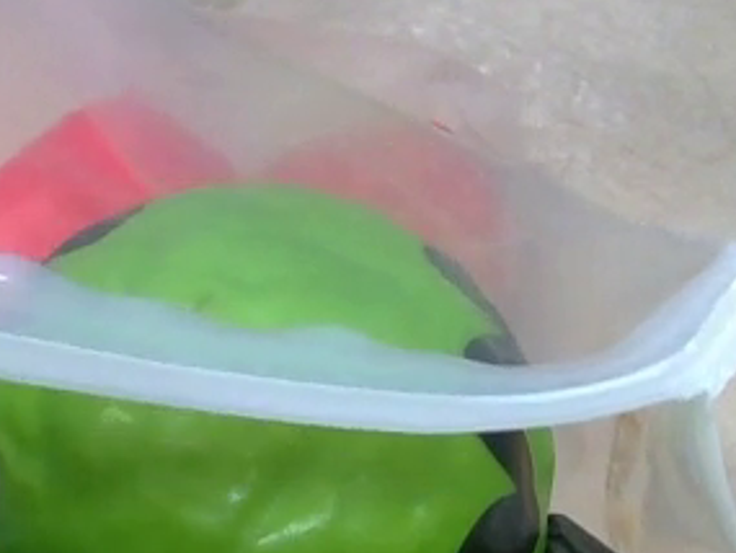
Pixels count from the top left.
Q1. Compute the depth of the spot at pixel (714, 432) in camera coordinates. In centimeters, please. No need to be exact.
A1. Close to 28 centimeters.

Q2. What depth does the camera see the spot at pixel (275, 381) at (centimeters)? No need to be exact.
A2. It's 10 centimeters away.

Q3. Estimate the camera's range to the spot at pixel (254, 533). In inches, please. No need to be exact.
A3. That's 4 inches.

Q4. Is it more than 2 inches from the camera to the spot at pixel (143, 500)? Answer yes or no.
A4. yes

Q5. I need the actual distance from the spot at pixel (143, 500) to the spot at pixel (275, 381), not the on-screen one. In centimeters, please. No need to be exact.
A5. approx 2 centimeters

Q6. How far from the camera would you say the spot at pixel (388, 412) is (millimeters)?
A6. 101 millimeters.

